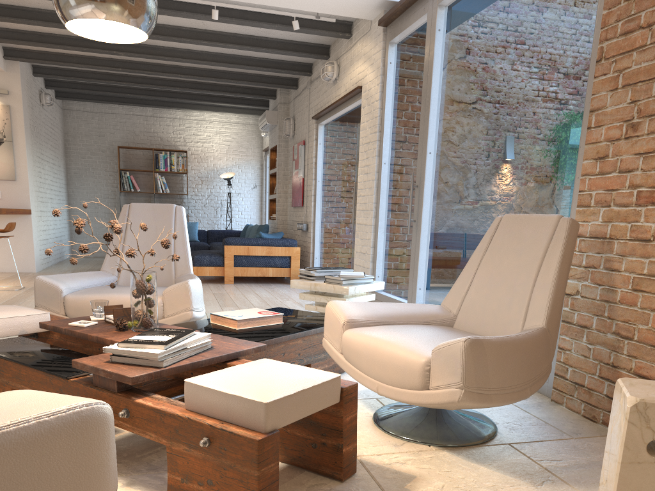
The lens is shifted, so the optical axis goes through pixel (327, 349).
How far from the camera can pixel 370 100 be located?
18.4 ft

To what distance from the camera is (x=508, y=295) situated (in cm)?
266

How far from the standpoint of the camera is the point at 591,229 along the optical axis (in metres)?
2.73

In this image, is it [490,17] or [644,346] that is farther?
[490,17]

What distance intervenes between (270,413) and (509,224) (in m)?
1.77

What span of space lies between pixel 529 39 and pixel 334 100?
3.86 m

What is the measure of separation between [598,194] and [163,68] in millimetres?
7372

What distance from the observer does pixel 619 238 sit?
2.56 meters

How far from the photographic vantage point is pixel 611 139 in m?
2.59

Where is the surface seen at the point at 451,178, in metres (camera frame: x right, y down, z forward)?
(0.95, -1.31, 4.26)

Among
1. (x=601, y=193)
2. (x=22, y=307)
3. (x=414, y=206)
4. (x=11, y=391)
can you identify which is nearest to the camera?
(x=11, y=391)

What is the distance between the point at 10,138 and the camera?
7.83 m

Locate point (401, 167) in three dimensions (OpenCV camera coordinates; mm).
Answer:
(685, -1690, 5168)

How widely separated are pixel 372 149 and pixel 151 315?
3.77 meters

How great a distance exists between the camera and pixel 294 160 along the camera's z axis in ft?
29.1

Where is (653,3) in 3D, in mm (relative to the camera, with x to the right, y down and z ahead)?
(1376, -1461, 2355)

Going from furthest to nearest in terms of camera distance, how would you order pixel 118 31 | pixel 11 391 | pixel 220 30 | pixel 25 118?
1. pixel 25 118
2. pixel 220 30
3. pixel 118 31
4. pixel 11 391

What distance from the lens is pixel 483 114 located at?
381 cm

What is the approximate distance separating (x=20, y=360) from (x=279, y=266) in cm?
580

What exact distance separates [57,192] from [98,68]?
2968mm

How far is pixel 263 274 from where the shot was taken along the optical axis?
790cm

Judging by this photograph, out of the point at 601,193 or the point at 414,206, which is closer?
the point at 601,193

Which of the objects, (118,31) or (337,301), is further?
(337,301)
